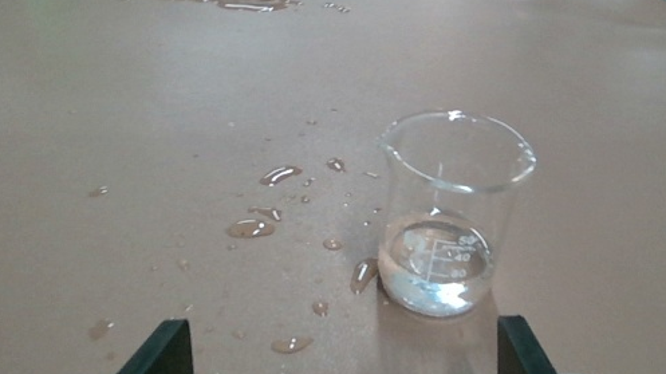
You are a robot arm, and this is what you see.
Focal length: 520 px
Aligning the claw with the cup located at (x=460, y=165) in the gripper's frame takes 4.1 cm right and 4.5 cm up.
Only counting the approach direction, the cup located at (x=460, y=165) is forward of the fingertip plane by 3.4 cm.
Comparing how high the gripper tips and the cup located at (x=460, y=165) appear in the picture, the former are lower.
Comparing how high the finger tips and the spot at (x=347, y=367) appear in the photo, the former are higher.
